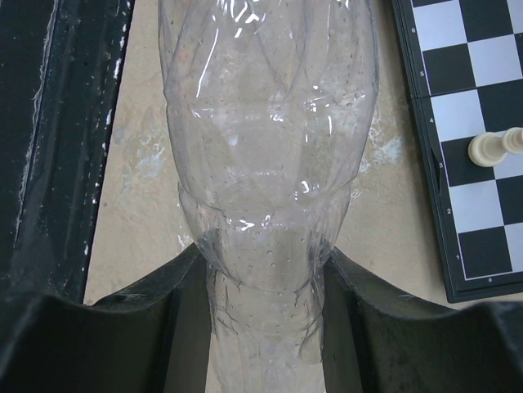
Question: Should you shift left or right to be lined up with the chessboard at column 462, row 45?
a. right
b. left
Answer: a

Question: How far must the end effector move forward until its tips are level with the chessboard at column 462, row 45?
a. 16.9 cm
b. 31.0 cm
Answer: a

